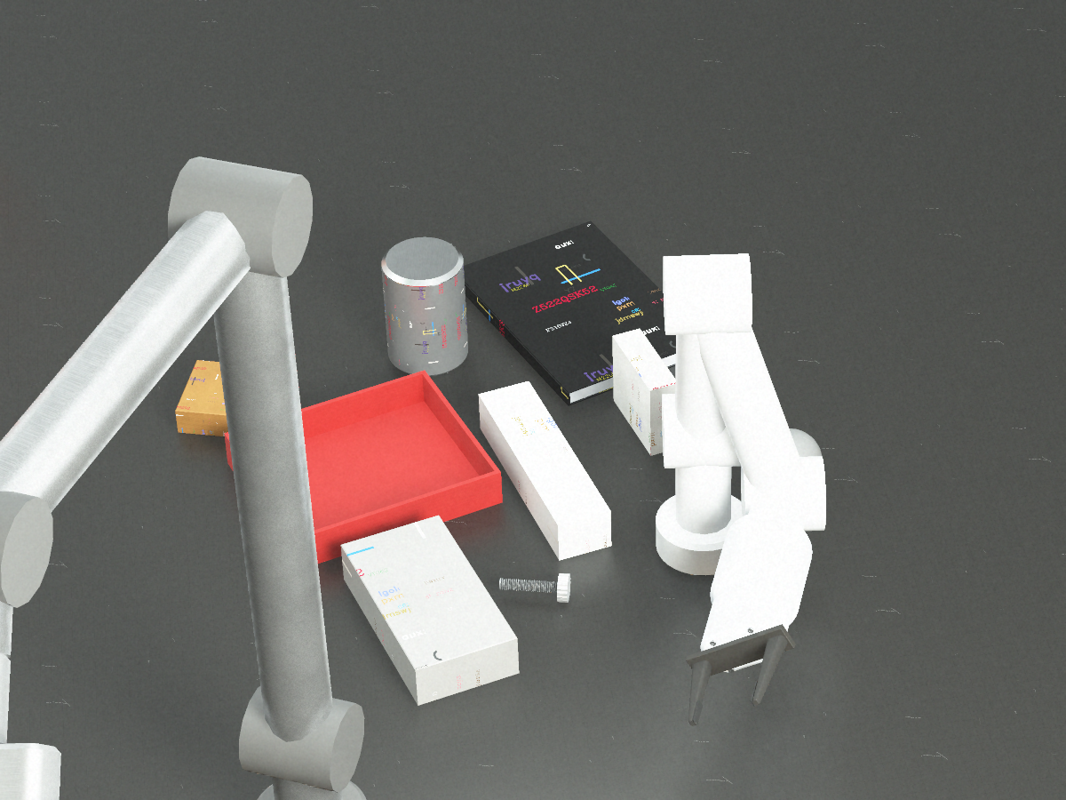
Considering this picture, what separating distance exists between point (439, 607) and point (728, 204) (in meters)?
0.675

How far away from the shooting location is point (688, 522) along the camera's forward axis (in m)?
2.687

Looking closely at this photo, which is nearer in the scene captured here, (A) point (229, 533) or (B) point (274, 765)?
(B) point (274, 765)

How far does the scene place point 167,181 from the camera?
10.459ft

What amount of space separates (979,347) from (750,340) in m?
0.481

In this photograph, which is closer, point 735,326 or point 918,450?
point 735,326

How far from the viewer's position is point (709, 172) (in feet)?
10.402

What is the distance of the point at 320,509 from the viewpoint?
109.46 inches

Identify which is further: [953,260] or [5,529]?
[953,260]

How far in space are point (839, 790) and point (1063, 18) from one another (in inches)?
46.00

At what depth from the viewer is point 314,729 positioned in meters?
2.368

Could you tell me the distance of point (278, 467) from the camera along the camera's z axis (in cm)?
220.5

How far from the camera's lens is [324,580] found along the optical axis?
8.900ft

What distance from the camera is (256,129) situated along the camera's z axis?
325.7 cm

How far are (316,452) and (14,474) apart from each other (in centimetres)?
90.6

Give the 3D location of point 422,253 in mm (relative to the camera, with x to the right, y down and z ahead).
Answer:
(-100, -132, 2890)

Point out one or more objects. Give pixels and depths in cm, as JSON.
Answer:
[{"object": "book", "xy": [569, 307], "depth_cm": 297.9}, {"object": "box", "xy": [544, 470], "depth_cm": 275.3}]

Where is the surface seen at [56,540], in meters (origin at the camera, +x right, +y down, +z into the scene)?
(-0.412, 0.121, 2.765)
